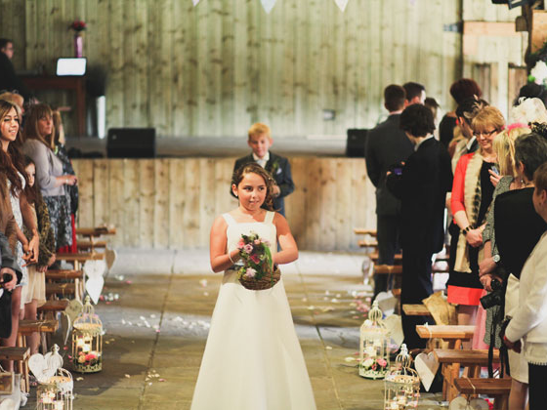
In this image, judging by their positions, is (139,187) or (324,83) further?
(324,83)

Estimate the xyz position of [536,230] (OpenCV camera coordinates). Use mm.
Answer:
(1077, 106, 3668)

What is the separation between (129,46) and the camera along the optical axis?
15.2 meters

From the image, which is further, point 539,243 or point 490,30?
point 490,30

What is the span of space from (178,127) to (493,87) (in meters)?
5.38

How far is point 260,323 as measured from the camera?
424 cm

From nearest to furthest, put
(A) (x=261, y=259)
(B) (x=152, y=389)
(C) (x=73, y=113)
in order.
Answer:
(A) (x=261, y=259)
(B) (x=152, y=389)
(C) (x=73, y=113)

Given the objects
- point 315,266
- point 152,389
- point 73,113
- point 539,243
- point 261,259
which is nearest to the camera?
point 539,243

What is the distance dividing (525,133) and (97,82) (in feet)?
39.2

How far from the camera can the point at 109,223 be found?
9.77m

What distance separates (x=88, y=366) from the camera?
18.1 ft

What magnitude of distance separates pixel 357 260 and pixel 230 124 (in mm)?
6543

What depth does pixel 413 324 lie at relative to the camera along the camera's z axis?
5586 mm

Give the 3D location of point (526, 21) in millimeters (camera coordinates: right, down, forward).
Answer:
(2159, -1560, 7638)

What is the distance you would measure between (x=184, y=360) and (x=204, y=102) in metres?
10.1

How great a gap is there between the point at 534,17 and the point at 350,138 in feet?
11.8

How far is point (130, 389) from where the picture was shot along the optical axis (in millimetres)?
5262

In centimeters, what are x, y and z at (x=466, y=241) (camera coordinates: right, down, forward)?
(108, 20, 500)

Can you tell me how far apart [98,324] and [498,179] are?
2.55m

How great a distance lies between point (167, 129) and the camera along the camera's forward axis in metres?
15.5

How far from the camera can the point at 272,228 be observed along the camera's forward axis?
4395 millimetres

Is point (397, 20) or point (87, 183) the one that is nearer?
point (87, 183)

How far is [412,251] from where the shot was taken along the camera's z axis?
5430 millimetres
